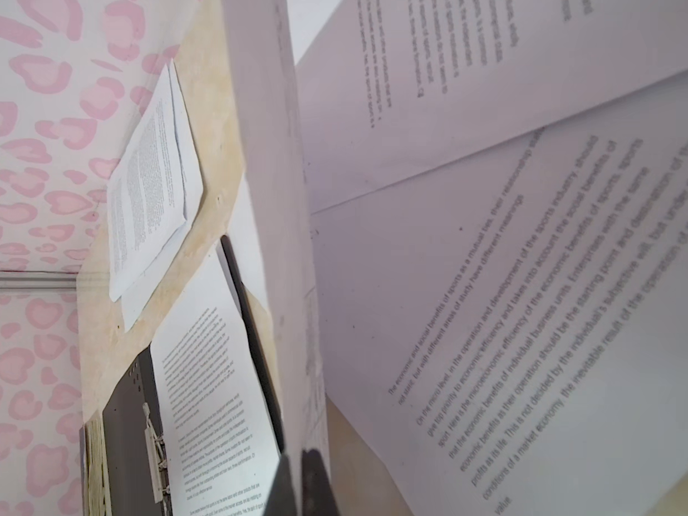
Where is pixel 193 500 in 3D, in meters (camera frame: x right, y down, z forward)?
(-0.145, 0.218, 0.342)

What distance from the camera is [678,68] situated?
135 mm

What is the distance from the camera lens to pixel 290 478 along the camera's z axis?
80 millimetres

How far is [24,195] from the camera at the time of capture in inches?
22.85

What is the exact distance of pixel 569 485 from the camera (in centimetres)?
14.9

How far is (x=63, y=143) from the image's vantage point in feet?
1.71

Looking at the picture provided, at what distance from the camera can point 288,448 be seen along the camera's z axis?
0.259 ft

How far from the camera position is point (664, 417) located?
0.13m

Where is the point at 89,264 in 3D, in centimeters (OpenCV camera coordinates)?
(-52.2, 1.3, 70.5)

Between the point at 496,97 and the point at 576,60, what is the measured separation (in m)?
0.03

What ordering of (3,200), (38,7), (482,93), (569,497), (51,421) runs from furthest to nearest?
(51,421)
(3,200)
(38,7)
(482,93)
(569,497)

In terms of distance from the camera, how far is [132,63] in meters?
0.46

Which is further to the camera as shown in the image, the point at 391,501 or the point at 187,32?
the point at 187,32

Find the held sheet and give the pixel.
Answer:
[288, 213]

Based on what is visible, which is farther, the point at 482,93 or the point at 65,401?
the point at 65,401

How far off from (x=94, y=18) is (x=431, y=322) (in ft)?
1.59

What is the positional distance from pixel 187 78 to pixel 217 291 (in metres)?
0.24

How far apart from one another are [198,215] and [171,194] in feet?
0.26
